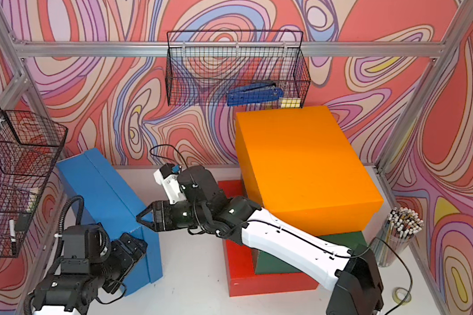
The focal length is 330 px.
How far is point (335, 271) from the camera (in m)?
0.503
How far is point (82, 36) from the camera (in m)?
0.904
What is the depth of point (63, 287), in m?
0.520
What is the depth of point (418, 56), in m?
0.948
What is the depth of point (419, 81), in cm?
100.1
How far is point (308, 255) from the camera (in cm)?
53.7
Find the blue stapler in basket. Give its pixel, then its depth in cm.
(242, 95), 83.0 cm
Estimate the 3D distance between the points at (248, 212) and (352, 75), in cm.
67.6
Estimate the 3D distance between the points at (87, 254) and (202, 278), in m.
0.434
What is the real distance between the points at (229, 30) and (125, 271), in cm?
69.5
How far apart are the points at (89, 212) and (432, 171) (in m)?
0.987
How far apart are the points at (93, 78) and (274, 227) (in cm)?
75.5
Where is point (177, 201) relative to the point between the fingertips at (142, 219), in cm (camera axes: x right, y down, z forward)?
8.8, -4.1, -5.5
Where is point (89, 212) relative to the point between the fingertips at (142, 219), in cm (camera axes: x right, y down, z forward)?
-12.5, -1.6, 0.0
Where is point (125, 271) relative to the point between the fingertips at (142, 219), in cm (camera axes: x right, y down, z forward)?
-1.7, 10.4, -8.8
